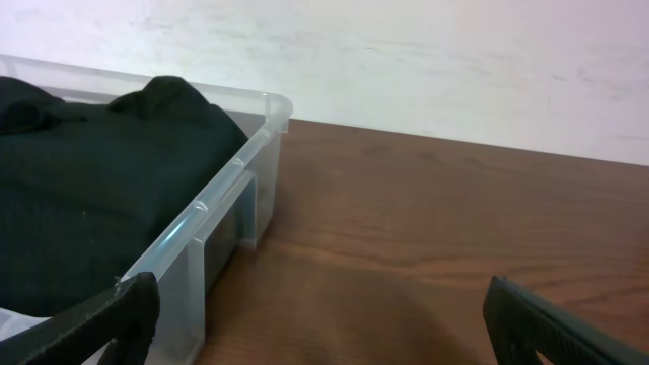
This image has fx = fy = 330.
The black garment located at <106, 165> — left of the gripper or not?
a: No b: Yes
b
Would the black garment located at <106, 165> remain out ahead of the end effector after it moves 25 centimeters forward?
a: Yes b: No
b
